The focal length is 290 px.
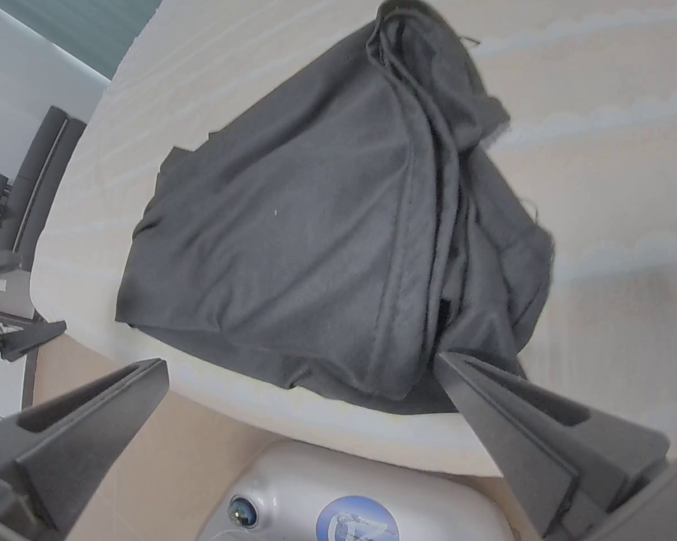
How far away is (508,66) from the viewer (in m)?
0.15

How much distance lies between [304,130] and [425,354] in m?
0.15

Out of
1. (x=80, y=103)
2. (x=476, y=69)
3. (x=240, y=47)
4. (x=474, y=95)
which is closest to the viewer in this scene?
(x=474, y=95)

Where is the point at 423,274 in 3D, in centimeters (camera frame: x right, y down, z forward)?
(3.7, 0.2, 12.6)

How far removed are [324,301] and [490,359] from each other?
7.9cm

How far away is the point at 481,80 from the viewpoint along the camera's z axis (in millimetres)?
154

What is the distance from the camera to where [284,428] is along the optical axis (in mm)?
179

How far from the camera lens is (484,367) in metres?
0.09

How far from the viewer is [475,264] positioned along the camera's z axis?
0.409 feet

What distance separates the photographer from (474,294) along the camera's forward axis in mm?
122

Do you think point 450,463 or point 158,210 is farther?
point 158,210

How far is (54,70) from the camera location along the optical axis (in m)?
1.17

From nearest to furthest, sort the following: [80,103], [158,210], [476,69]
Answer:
[476,69] → [158,210] → [80,103]

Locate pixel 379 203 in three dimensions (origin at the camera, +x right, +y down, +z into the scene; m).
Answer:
(0.021, -0.033, 0.145)

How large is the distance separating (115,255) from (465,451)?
1.312 feet

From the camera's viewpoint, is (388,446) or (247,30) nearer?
(388,446)

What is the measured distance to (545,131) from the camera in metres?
0.14

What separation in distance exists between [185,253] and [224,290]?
0.06 metres

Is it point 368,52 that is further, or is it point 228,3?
point 228,3

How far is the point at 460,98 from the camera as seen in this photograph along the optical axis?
131 mm

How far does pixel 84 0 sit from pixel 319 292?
237.1 centimetres

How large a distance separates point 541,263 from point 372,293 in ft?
0.26

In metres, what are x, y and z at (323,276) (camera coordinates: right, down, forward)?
(-0.007, 0.003, 0.148)
